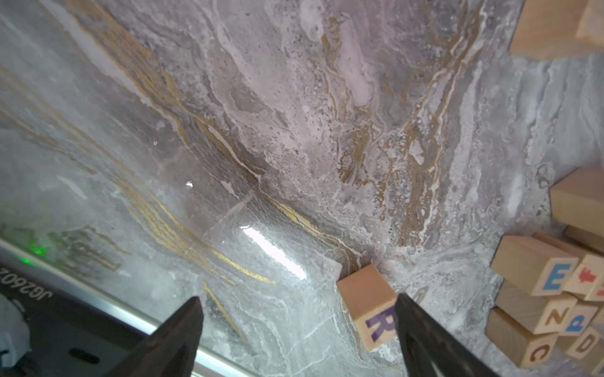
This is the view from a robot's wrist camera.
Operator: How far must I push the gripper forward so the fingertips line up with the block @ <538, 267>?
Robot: 0.044 metres.
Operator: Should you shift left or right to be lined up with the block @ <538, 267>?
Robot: Right.
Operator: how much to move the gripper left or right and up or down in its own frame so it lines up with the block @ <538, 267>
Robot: Right 0.165 metres / down 0.026 metres.
